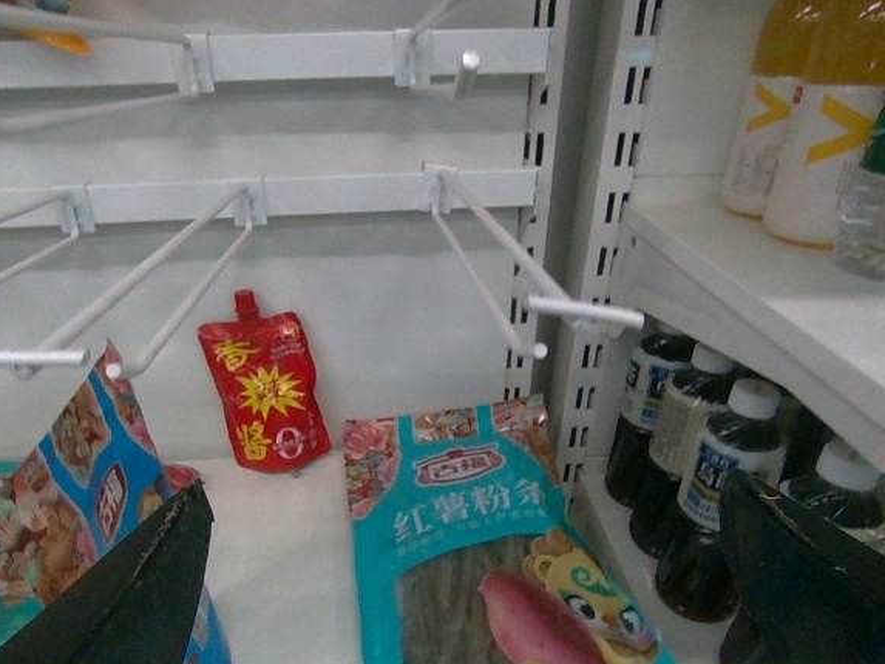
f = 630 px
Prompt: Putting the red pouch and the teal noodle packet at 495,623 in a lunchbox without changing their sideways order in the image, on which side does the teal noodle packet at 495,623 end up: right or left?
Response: right

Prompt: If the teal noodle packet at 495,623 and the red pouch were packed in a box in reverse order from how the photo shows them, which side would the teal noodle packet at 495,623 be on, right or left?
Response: left

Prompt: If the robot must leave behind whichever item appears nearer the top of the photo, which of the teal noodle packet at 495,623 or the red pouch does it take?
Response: the teal noodle packet

